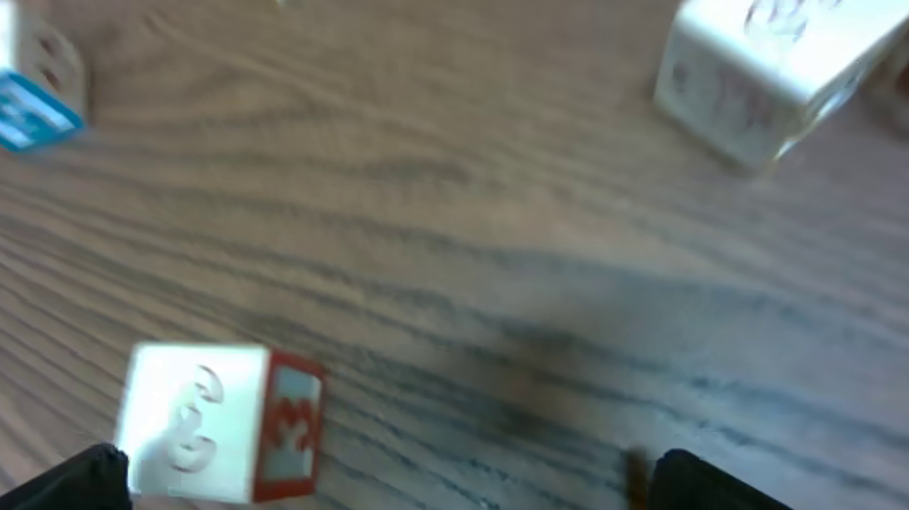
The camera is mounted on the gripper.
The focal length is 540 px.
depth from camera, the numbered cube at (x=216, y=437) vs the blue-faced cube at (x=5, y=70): closer
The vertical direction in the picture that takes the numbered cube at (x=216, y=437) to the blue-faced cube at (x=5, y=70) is up.
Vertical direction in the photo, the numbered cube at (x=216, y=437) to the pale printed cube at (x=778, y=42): up.
